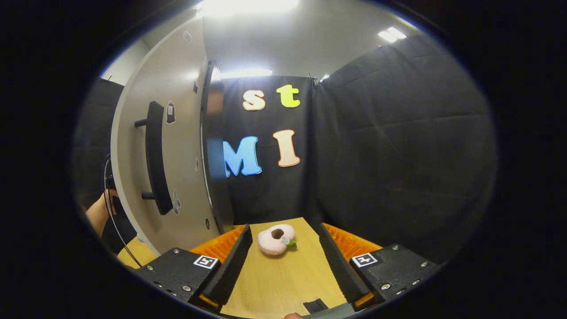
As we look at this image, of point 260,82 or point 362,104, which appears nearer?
point 362,104

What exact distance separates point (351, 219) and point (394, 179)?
0.40 metres

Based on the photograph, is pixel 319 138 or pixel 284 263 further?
pixel 319 138

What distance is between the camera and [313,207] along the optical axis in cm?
105.8

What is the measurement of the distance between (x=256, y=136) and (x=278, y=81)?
67.0 centimetres

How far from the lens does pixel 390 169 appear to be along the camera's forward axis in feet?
1.86

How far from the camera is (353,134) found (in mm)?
800

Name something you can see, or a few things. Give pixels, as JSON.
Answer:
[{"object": "wooden table", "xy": [283, 279]}, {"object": "swung-open cabinet door", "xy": [177, 145]}]

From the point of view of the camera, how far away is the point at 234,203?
96.1 cm

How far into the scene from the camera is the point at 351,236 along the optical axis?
10.2cm

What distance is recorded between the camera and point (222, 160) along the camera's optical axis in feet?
2.03

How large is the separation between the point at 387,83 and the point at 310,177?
0.93 metres

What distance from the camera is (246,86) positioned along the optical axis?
1061 mm

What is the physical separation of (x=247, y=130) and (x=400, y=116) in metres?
1.00

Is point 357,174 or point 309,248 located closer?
point 309,248

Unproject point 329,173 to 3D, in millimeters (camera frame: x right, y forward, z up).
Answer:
(324, 972, -87)

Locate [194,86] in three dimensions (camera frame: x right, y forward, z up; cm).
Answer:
(-25.3, 28.6, 24.4)

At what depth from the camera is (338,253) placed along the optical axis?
82 millimetres
